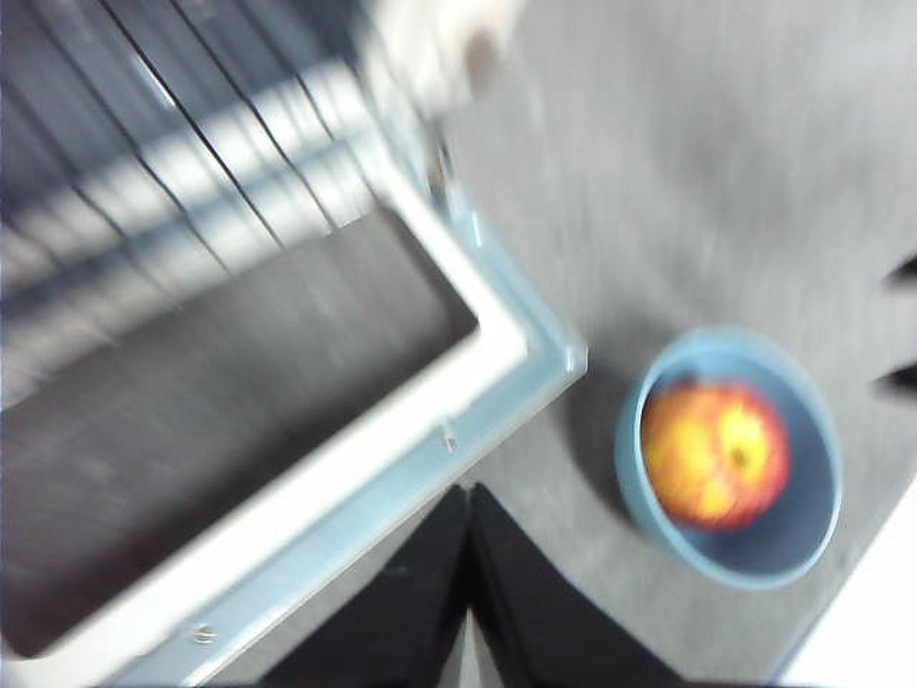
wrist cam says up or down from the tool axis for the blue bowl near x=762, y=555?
down

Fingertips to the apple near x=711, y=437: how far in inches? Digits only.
8.9

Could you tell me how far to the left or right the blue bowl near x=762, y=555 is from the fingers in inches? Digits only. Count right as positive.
+5.8

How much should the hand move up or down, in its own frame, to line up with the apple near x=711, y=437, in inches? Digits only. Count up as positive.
-3.3

